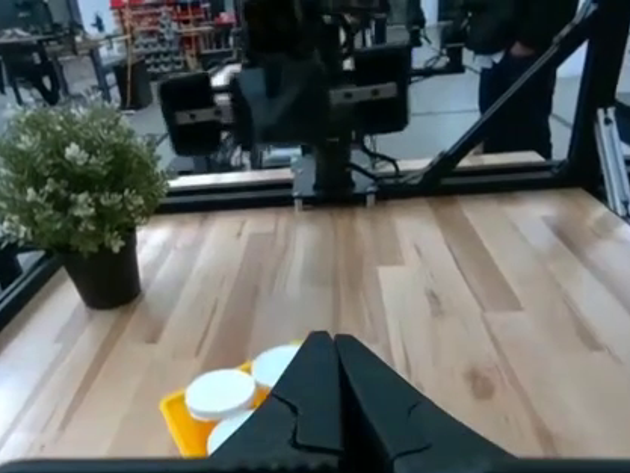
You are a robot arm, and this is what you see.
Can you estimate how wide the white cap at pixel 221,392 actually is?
Around 43 millimetres
